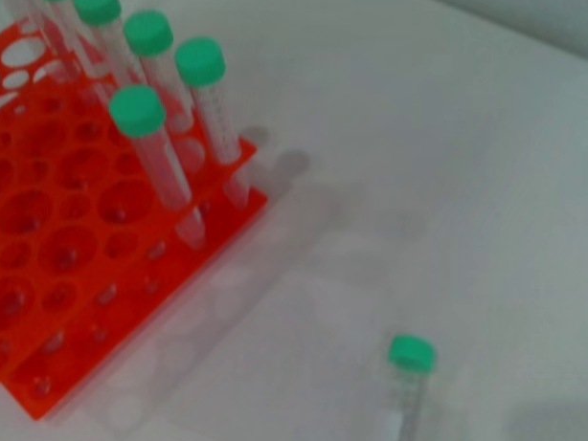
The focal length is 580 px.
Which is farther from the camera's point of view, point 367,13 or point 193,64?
point 367,13

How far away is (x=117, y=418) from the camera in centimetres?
28.1

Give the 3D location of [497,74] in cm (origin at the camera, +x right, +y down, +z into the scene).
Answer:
(13.2, -9.5, 37.8)

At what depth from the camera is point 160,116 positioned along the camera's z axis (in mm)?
230

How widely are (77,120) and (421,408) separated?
0.24 m

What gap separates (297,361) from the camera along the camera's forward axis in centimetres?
28.9

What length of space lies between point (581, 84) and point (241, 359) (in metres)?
0.27

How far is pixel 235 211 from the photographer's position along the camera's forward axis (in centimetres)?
32.9

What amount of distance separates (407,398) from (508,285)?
0.08m

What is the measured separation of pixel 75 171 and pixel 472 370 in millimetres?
225

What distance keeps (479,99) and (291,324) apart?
0.19m

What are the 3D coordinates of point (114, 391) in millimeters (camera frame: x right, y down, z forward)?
(-89, 85, 289)

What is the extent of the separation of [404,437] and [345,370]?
0.04 m

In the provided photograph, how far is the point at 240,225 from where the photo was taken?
0.33 meters

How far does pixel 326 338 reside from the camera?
294mm

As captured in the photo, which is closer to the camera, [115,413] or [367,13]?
[115,413]

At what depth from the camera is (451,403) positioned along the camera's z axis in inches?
10.67

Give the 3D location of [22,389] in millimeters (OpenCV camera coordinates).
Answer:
(-129, 81, 279)

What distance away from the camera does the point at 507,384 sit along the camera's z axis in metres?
0.27

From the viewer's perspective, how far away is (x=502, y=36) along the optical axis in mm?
394

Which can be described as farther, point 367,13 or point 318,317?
point 367,13
